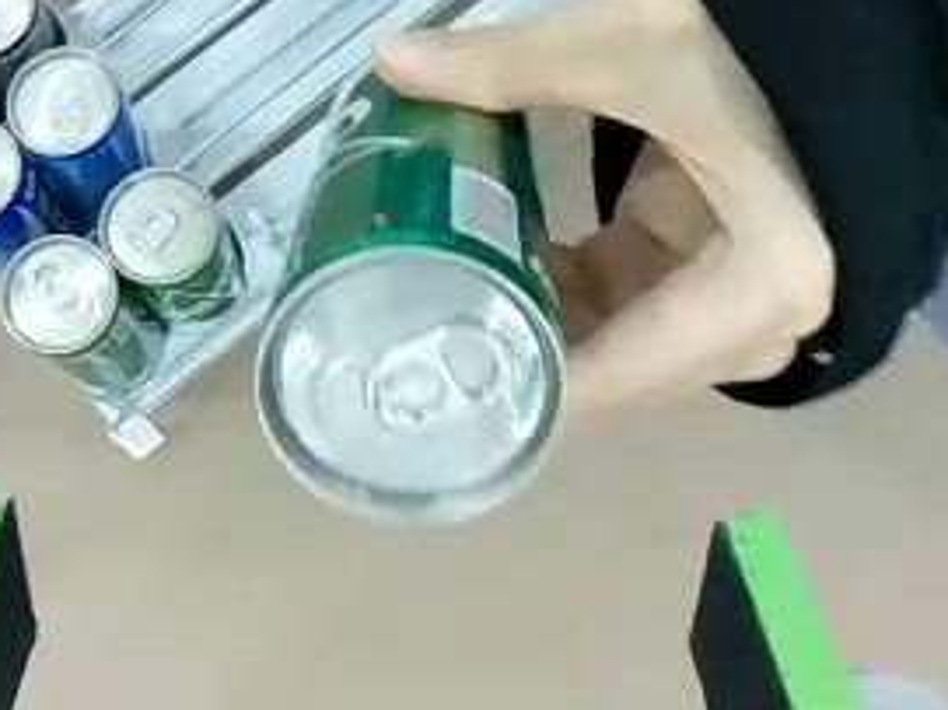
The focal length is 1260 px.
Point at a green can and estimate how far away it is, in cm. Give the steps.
Location: (68, 306)
Edge pixels: (43, 355), (117, 281)
Apparent size = sqrt((117 - 43)**2 + (355 - 281)**2) = 105 px
True size ~ 4.5 cm
Distance = focal length * true size / apparent size = 1260 * 4.5 / 105 = 54.0 cm
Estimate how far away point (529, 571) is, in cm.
62.4
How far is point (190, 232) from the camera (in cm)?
53.6
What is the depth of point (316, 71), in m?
0.702
